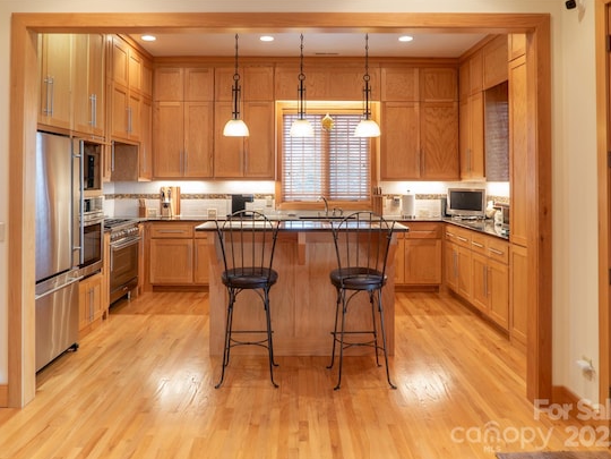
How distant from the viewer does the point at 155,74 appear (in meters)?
6.30

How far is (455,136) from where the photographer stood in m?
6.52

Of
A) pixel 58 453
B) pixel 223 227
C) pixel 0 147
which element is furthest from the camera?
pixel 223 227

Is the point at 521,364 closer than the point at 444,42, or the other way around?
the point at 521,364

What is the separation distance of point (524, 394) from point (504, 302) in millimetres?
1294

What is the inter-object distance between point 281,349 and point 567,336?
2.01 metres

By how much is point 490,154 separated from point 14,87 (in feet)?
15.8

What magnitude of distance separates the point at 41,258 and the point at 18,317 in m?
0.56

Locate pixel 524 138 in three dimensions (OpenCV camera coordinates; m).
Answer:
(1.64, -0.68, 3.68)

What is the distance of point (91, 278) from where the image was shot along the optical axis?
430cm

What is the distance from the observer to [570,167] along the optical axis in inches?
114

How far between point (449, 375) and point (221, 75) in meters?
4.69

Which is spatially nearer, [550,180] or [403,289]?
[550,180]

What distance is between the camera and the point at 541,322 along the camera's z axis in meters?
2.99

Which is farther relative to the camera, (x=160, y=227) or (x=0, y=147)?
(x=160, y=227)

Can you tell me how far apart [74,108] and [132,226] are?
194 cm

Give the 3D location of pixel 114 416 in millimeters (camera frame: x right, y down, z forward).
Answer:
(-1118, 1094, 2779)

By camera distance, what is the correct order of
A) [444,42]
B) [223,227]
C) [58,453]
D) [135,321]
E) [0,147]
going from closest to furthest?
[58,453]
[0,147]
[223,227]
[135,321]
[444,42]

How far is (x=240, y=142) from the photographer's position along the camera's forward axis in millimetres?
6384

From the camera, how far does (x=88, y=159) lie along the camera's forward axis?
4.37 metres

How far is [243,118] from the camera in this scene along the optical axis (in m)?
6.34

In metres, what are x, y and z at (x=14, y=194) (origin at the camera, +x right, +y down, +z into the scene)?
(-1.75, -0.21, 2.83)

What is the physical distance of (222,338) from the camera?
150 inches
